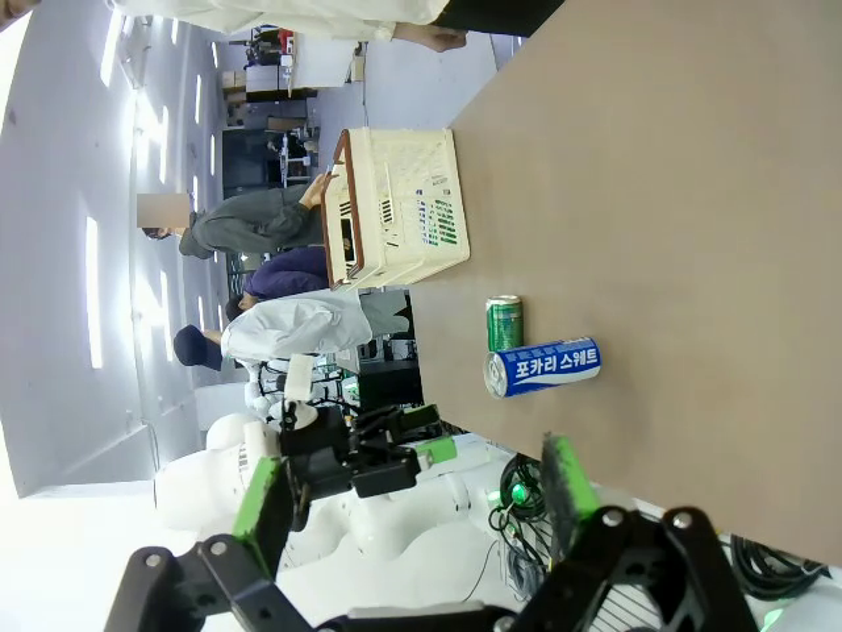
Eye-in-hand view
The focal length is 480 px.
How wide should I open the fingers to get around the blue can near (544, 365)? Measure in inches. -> 1.9 in.
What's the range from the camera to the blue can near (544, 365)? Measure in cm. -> 50.4 cm.
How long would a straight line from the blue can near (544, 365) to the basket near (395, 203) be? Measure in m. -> 0.421 m.
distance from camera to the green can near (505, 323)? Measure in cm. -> 66.9 cm.
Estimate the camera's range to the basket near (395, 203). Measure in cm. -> 79.2 cm.
